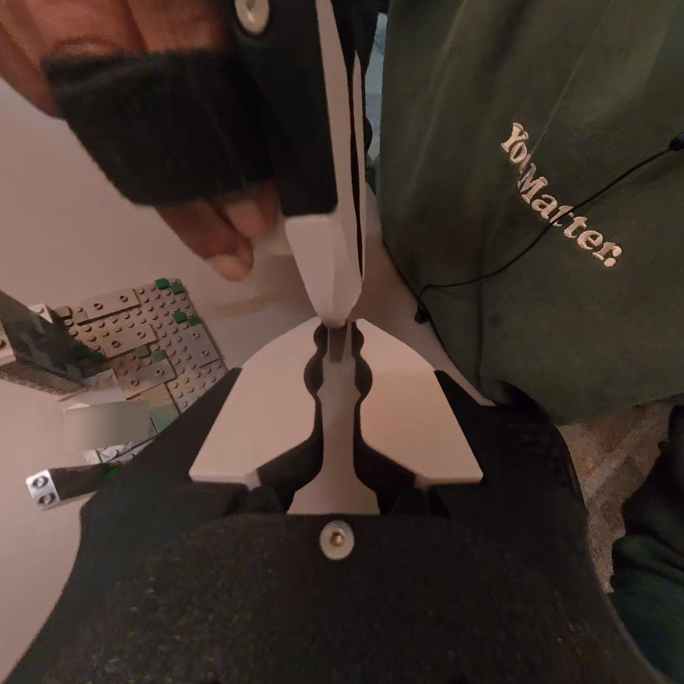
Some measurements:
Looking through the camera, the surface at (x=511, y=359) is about 236 millimetres away.
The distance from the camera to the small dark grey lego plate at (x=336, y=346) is 140 millimetres.
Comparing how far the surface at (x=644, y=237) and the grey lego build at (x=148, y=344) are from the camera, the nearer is the surface at (x=644, y=237).
